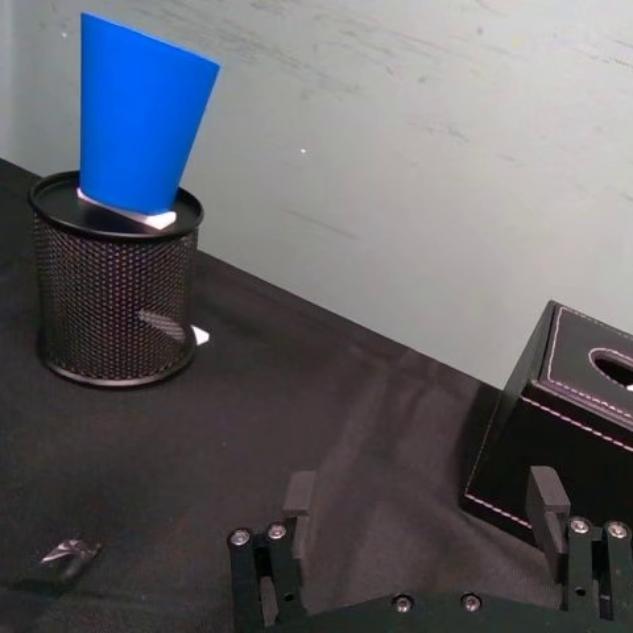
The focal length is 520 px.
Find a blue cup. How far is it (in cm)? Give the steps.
Location: (145, 89)
Edge pixels: (95, 201), (152, 37)
Size in pixels = sqrt((152 - 95)**2 + (201 - 37)**2) = 174 px
Real size ~ 8.4 cm
Distance from the camera = focal length * real size / size in pixels = 520 * 8.4 / 174 = 25.1 cm
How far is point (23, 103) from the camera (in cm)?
81.9
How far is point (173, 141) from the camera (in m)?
0.253
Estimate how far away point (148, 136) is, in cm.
24.3
